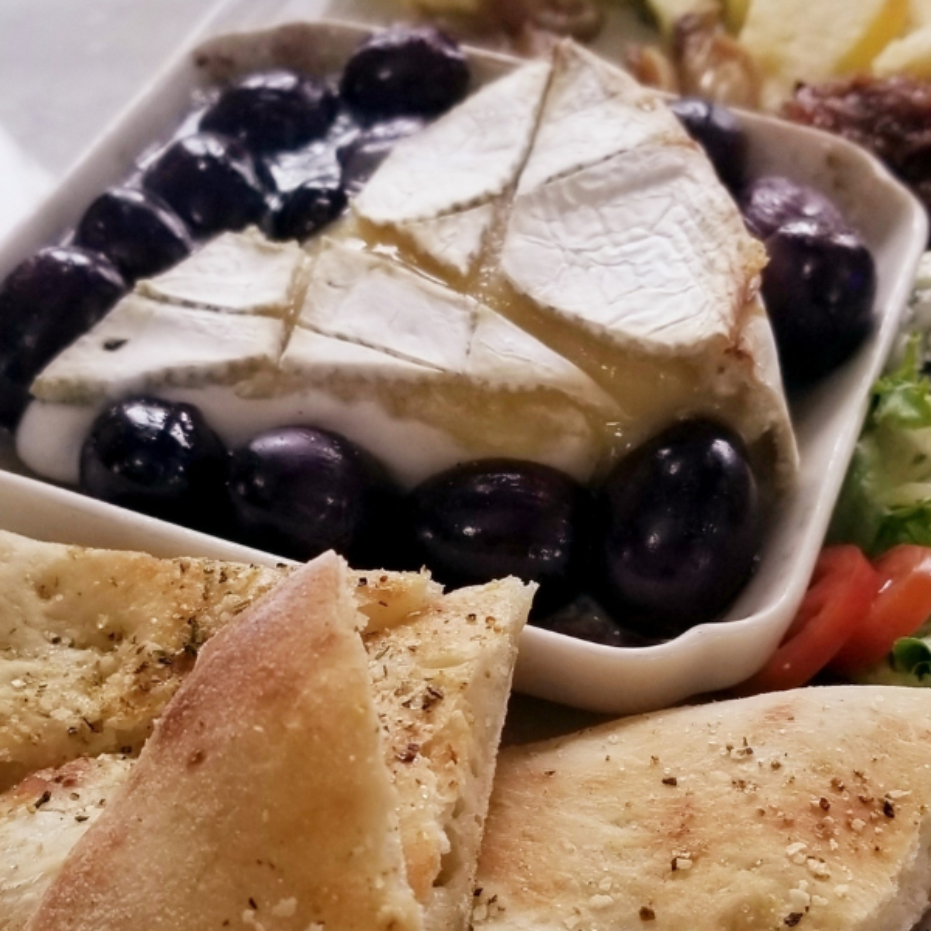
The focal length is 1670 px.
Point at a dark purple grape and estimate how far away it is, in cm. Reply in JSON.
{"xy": [678, 529], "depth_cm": 18.8}
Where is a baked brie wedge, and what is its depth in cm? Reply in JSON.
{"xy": [470, 303], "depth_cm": 20.3}
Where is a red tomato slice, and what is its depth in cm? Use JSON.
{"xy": [820, 619], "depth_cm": 19.4}
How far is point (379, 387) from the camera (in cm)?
19.8
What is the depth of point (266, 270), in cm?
21.2
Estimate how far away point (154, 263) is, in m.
0.222
